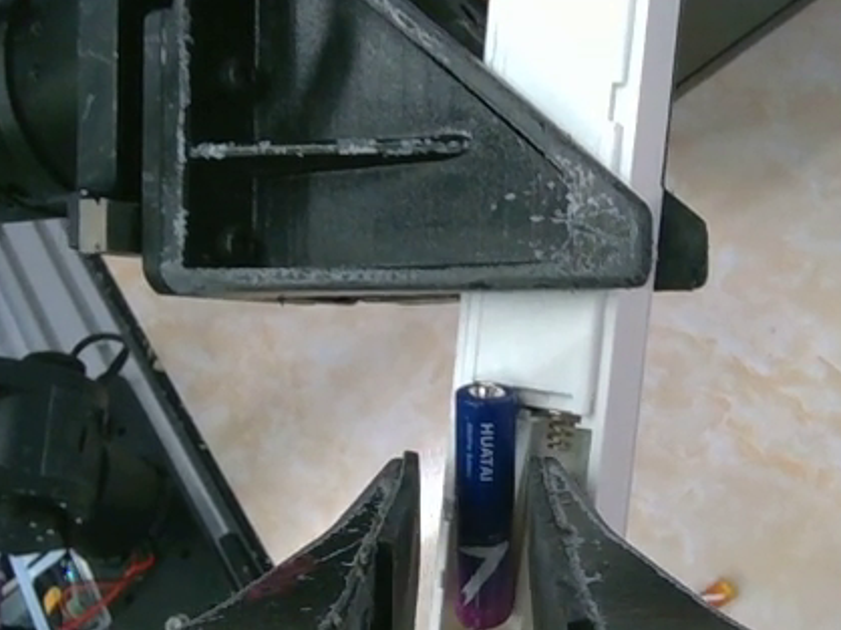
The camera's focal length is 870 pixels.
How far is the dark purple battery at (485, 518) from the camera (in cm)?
15.3
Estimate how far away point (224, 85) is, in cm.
15.3
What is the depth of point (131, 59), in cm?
15.4
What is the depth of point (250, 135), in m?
0.158
